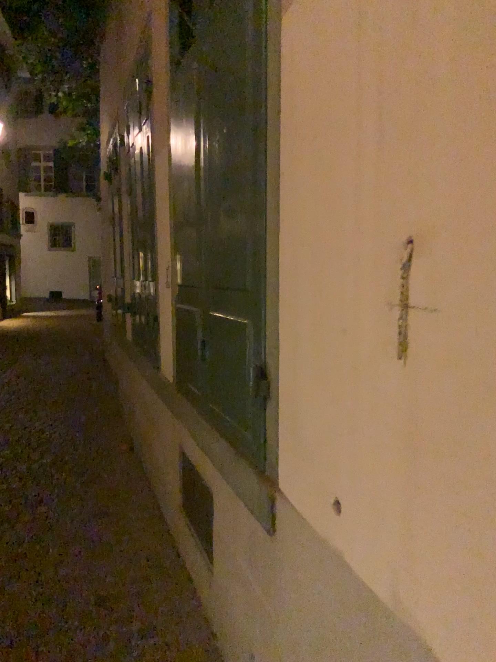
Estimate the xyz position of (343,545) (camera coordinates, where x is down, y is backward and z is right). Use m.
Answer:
(0.49, -1.21, 0.21)

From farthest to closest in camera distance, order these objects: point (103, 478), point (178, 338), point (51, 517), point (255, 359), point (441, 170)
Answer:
1. point (103, 478)
2. point (51, 517)
3. point (178, 338)
4. point (255, 359)
5. point (441, 170)

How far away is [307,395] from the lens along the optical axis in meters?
1.38

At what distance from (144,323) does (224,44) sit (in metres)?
2.82

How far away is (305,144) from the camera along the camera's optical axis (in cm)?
136

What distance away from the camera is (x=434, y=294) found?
2.86ft

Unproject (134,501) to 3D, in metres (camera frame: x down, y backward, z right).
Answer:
(1.15, -3.57, -0.73)

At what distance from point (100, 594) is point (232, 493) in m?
1.06

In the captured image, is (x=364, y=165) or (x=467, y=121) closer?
(x=467, y=121)

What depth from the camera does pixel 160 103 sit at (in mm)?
2916

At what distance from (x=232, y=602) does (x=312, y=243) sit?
1.46 m

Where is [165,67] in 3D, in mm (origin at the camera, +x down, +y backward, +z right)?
(-1379, -2957, -439)

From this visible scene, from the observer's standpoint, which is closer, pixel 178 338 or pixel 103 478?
pixel 178 338

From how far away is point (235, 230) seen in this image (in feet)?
6.36

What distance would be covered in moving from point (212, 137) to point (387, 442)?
1509 millimetres

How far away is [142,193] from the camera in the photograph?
440 centimetres

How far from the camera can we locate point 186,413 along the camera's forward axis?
2.75 m

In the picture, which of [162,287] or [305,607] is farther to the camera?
[162,287]

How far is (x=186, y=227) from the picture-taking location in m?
2.69

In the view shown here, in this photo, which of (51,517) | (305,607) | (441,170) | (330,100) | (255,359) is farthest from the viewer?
(51,517)

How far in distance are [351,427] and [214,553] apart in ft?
4.65

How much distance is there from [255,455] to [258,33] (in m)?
1.32

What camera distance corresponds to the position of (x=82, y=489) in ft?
12.4
